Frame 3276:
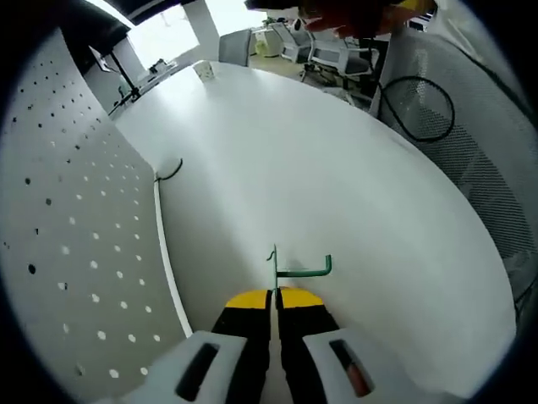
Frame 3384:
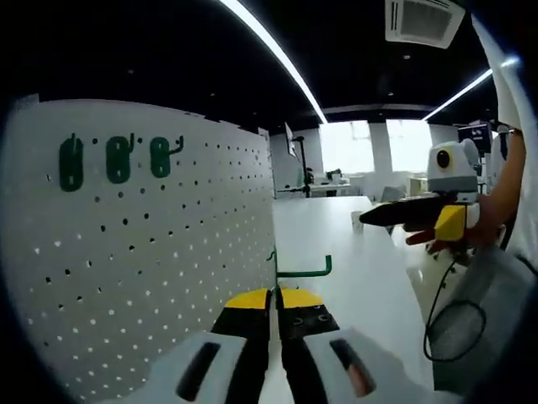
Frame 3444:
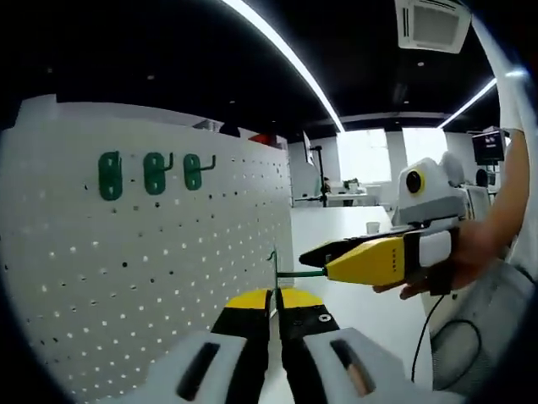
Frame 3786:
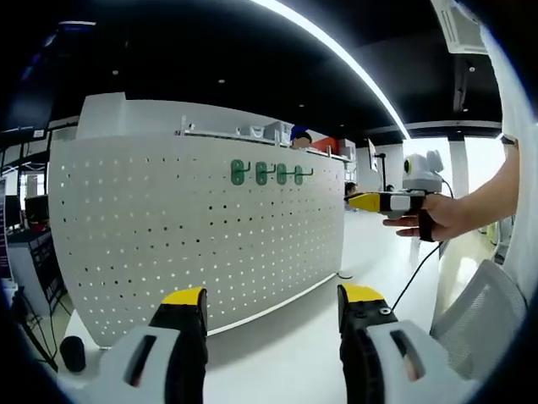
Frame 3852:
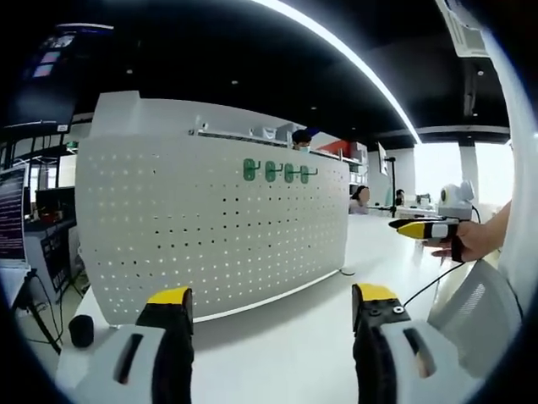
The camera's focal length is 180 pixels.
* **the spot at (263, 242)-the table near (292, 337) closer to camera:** The table near (292, 337).
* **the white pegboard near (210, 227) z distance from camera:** 0.315 meters.
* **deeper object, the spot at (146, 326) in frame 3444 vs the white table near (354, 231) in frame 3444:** The white table near (354, 231) in frame 3444.
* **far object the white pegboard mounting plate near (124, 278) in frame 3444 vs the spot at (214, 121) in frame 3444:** The spot at (214, 121) in frame 3444.
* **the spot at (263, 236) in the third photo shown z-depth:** 0.332 meters.
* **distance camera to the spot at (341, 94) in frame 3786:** 2.743 meters.
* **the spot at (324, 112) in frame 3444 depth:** 4.002 meters.
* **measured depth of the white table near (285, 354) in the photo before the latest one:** 0.230 meters.
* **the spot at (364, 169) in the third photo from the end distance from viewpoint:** 4.758 meters.
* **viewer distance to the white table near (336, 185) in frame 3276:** 0.181 meters.
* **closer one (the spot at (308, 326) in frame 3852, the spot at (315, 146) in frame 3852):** The spot at (308, 326) in frame 3852.
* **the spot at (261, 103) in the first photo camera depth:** 0.314 meters.
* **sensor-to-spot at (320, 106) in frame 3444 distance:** 3.700 meters.
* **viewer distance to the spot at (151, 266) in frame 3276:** 0.144 meters.
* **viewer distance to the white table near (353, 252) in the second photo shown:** 0.549 meters.
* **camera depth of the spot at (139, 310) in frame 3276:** 0.092 meters.
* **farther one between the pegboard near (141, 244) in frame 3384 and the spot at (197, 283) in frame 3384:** The spot at (197, 283) in frame 3384.
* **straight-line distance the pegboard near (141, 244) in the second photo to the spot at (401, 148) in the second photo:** 6.237 meters.
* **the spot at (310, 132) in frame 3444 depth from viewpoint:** 5.161 meters.
